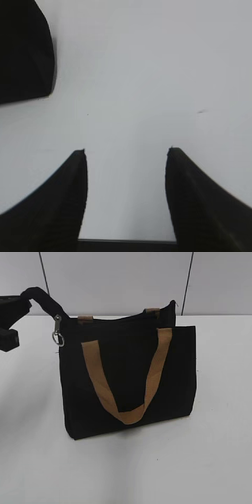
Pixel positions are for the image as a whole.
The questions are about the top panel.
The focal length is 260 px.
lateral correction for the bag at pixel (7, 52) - left 0.164 meters
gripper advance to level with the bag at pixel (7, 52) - 0.278 meters
